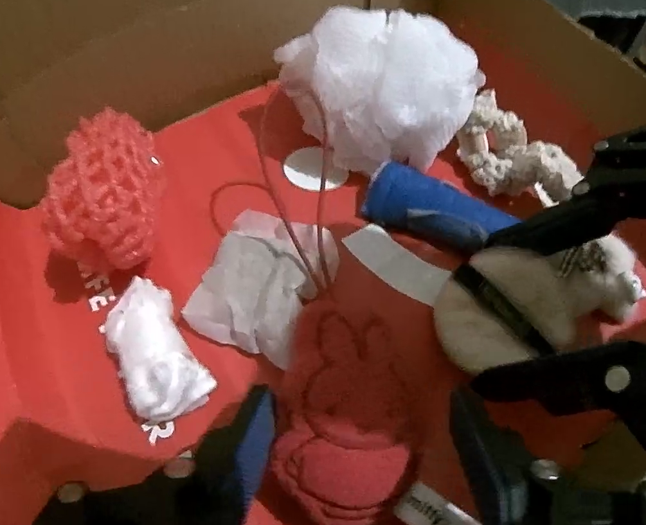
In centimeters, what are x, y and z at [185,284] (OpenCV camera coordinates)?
(-5.7, 0.9, 15.7)

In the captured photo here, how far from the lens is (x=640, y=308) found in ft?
0.509

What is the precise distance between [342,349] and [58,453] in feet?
0.397

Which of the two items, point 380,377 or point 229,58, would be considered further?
point 229,58

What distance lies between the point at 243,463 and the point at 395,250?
0.109 m

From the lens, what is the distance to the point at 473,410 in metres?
0.097

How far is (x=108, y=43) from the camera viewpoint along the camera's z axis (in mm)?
144

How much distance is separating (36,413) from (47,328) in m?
0.041

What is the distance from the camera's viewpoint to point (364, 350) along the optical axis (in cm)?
11.5

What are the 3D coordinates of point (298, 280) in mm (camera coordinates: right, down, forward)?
(-9, 6, 142)

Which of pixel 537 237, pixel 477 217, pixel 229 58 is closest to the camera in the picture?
pixel 537 237

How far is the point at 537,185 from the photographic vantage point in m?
0.190

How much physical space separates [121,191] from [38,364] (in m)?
0.082

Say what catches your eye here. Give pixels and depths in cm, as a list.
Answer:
- cardboard box (117, 15): 13.6 cm
- red plush pouch (348, 426): 10.0 cm

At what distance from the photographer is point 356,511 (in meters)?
0.093

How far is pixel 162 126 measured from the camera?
20.2 cm

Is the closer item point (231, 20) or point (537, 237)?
point (537, 237)

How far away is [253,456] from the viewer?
0.305 ft
